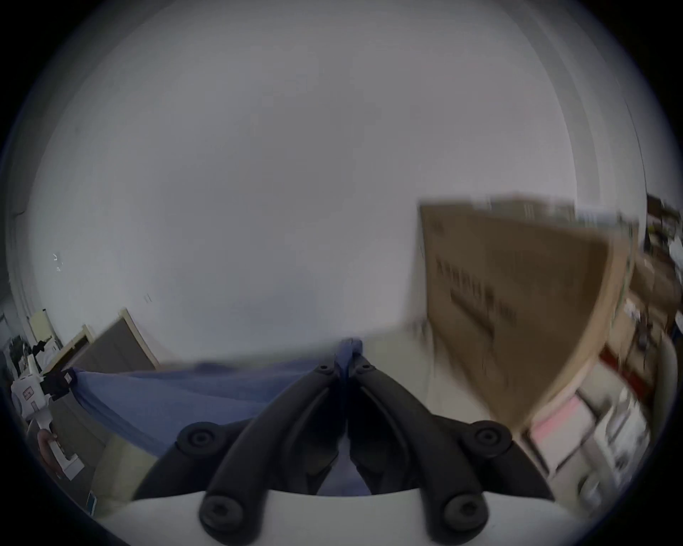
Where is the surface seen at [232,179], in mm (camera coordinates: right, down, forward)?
(-370, -320, 578)

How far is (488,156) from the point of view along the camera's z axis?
0.593 meters

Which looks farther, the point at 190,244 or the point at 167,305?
the point at 167,305

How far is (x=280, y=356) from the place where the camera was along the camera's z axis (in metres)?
0.784

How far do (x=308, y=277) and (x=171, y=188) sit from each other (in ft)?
2.145

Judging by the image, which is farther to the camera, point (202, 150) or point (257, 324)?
point (257, 324)

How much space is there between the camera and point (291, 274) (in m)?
0.707

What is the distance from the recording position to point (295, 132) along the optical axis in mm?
548

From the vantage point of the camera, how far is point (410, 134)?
22.43 inches

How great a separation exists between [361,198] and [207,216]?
0.550 m

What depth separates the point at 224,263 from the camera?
2.197 ft

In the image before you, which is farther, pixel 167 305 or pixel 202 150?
pixel 167 305

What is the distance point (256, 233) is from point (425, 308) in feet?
2.374

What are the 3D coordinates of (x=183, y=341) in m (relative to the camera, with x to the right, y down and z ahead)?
(-0.787, 0.337, 0.768)

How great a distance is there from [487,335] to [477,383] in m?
0.173

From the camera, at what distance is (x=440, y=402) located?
436 millimetres

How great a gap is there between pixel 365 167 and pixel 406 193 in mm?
165

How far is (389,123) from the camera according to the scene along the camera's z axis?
55.6cm

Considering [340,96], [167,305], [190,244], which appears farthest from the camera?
[167,305]

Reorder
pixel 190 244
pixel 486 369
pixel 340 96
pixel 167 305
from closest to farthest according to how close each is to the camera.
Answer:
pixel 486 369
pixel 340 96
pixel 190 244
pixel 167 305

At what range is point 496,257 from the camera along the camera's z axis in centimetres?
34.0

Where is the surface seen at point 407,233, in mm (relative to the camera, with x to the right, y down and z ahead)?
(237, -142, 692)

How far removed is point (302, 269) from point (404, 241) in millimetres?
379
